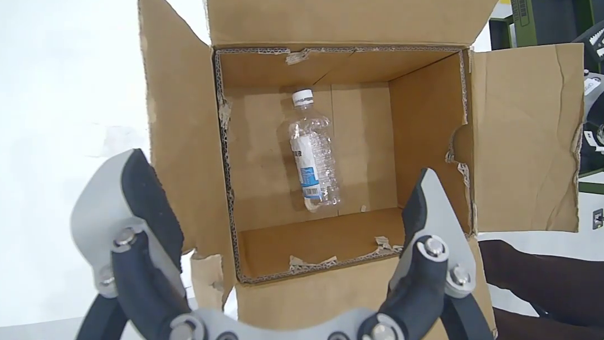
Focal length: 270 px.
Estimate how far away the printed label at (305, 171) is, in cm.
39.2
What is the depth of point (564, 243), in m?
1.40
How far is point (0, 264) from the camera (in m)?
0.34
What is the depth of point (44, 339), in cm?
88.5
